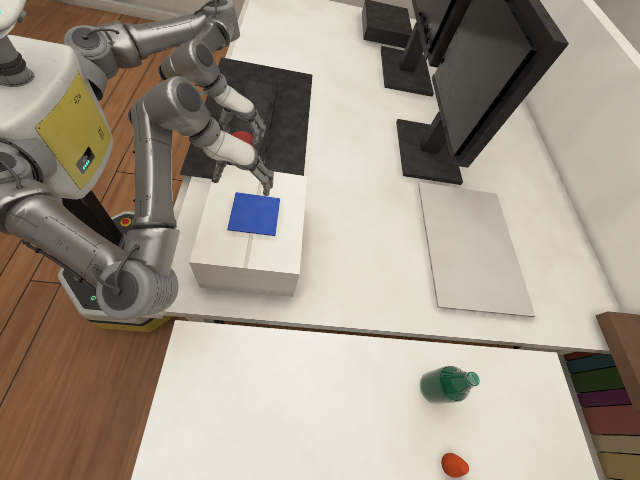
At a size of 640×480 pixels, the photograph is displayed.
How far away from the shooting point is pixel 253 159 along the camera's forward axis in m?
0.681

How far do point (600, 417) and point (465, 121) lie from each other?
1.620 meters

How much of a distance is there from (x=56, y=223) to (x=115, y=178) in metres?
1.621

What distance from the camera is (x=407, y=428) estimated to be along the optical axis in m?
0.707

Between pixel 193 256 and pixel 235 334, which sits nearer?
pixel 235 334

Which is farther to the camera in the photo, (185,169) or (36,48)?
(185,169)

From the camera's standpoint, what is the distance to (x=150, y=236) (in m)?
0.549

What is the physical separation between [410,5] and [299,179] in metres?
2.633

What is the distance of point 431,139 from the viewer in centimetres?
132.9

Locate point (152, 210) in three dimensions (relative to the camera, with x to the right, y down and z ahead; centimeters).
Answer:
(-29.6, -5.2, 56.1)

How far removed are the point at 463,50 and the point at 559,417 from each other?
1174 mm

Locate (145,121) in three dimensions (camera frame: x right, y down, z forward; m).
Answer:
(-0.315, -0.214, 0.573)

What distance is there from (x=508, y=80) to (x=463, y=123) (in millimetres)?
210

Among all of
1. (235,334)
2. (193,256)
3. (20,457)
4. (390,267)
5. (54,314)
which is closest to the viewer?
(235,334)

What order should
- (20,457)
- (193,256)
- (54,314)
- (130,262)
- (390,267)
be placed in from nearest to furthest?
(130,262) < (193,256) < (390,267) < (20,457) < (54,314)

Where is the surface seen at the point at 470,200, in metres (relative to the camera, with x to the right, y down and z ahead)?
(0.614, -0.161, 1.294)

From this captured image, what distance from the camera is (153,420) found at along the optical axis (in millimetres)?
636

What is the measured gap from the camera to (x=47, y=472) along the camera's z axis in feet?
4.064

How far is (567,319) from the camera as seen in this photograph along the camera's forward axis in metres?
1.103

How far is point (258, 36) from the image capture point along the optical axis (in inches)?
65.16

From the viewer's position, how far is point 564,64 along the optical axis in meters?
1.544

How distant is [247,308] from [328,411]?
0.373 m

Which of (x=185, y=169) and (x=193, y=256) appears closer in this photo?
(x=193, y=256)
